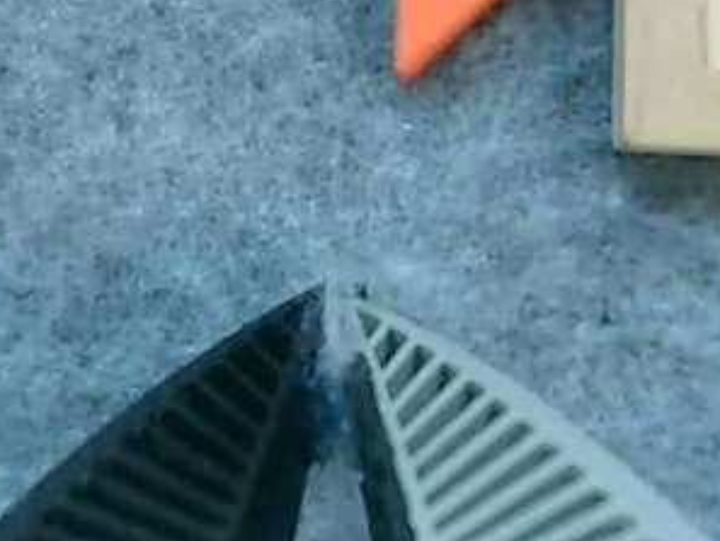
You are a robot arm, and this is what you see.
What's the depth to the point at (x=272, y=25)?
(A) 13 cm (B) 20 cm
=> A
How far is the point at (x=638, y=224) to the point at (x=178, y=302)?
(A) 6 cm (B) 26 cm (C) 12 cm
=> A
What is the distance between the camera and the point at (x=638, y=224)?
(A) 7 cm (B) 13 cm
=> B
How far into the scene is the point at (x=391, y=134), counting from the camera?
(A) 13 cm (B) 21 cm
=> A
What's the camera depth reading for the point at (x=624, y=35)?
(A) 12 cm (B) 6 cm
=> A
